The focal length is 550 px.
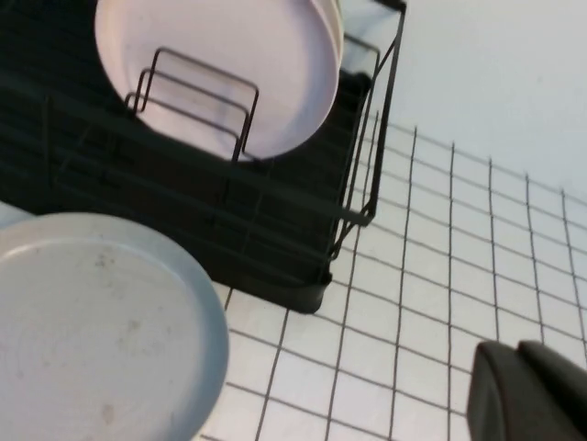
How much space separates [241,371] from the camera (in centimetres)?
37.7

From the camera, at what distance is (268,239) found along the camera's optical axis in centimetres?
43.3

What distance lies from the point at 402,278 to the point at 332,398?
129 millimetres

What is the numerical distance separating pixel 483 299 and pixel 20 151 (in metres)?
0.394

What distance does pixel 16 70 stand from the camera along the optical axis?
44.0cm

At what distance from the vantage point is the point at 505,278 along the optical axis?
0.515 metres

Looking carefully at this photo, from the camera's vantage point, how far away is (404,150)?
0.559 meters

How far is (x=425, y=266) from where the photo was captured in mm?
488

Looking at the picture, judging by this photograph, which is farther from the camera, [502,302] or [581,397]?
[502,302]

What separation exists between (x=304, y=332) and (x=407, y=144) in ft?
0.820

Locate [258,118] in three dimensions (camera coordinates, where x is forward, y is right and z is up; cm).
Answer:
(45.1, -2.3, 8.8)

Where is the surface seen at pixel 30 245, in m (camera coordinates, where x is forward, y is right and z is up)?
(0.365, -0.167, -0.012)

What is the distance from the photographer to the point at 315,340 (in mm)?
410

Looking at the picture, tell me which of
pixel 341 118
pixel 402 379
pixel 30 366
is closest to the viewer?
pixel 30 366

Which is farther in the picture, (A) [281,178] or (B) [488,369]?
(A) [281,178]

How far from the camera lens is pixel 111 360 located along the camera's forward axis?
1.140 feet

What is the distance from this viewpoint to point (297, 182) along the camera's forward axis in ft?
1.577

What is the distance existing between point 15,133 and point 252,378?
0.811ft

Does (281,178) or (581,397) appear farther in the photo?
(281,178)

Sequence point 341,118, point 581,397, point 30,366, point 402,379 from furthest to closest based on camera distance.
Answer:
1. point 341,118
2. point 402,379
3. point 30,366
4. point 581,397

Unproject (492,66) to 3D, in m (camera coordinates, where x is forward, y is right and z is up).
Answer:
(0.520, 0.191, 0.149)

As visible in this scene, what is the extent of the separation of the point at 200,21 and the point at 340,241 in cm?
19.5

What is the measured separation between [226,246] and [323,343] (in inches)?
4.03
